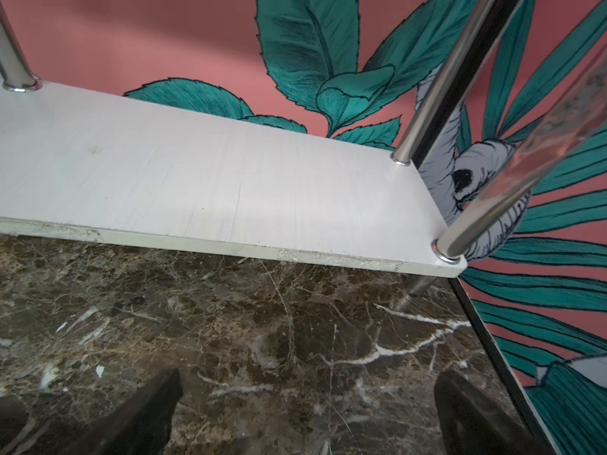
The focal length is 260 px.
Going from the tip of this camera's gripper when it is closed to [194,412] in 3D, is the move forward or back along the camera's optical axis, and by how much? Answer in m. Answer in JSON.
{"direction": "forward", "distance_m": 0.091}

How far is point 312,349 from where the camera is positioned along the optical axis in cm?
23.2

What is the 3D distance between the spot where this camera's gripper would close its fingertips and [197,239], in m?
0.149

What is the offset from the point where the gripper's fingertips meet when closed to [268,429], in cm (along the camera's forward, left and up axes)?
(9.3, 2.6, -8.8)

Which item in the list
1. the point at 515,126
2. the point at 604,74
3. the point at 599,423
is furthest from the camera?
the point at 515,126

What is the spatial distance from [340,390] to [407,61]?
448mm

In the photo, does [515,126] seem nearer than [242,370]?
No

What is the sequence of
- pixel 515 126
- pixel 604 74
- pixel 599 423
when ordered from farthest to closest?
pixel 515 126, pixel 599 423, pixel 604 74

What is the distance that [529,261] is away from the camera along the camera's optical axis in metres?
0.305

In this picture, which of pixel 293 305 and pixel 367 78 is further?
pixel 367 78

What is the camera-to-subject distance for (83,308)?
0.214 meters

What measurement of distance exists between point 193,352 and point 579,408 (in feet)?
1.239

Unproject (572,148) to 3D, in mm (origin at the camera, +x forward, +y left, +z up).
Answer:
(165, -176, 48)

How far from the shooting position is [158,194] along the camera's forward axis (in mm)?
227

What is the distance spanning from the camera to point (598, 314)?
24.0 cm

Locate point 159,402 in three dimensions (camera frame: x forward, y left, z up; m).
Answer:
(0.082, 0.047, -0.053)

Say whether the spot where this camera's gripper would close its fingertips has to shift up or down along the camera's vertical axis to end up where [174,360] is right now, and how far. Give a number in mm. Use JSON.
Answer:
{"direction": "down", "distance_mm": 47}

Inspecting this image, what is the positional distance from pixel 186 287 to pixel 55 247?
12.9cm

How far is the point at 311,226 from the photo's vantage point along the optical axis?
243 mm

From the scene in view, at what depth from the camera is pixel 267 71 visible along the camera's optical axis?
403mm

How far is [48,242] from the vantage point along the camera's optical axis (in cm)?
24.6

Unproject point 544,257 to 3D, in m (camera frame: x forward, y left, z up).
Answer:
(0.290, -0.279, -0.033)

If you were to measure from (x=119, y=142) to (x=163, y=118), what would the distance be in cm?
6.3

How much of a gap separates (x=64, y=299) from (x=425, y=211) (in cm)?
36.3

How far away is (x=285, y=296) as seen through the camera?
0.261 m

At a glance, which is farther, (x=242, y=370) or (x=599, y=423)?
(x=599, y=423)

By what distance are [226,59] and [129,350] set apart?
37.5 cm
